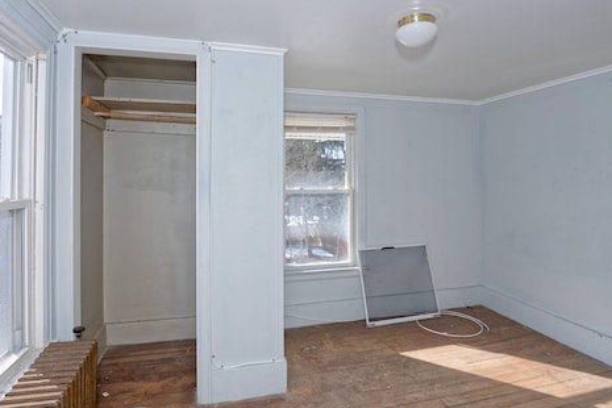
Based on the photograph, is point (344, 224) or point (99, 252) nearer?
point (99, 252)

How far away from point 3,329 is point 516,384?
309 centimetres

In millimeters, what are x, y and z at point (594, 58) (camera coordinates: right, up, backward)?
(2067, 1057, -2443)

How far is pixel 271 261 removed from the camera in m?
2.24

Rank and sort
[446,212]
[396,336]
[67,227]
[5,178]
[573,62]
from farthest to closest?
1. [446,212]
2. [396,336]
3. [573,62]
4. [67,227]
5. [5,178]

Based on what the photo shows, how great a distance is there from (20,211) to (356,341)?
105 inches

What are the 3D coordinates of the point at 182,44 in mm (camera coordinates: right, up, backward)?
(-777, 1003, -1991)

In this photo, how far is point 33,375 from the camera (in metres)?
1.45

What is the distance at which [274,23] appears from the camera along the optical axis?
177 centimetres

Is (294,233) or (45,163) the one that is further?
(294,233)

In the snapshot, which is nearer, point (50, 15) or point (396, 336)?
point (50, 15)

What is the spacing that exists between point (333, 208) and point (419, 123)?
133 cm

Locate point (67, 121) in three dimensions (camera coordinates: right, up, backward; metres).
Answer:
(-1.37, 0.47, -1.83)

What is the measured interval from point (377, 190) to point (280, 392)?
2072 mm

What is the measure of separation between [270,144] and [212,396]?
1653mm

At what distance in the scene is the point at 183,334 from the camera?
306cm

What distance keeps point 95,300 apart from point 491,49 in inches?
135

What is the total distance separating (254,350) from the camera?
2.27 m

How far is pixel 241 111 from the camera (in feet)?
6.94

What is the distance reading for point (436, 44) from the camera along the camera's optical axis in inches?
84.1

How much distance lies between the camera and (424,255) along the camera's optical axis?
374 centimetres

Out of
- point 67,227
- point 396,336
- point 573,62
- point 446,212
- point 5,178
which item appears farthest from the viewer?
point 446,212

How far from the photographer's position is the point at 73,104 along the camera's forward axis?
6.00 ft
